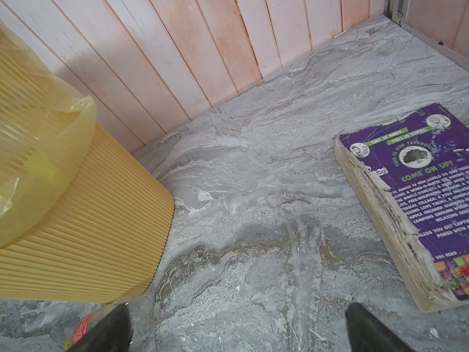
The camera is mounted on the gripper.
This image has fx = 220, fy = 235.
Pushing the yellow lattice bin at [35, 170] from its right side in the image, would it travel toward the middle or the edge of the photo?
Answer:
The edge.
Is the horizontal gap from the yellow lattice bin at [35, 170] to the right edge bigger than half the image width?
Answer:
Yes.
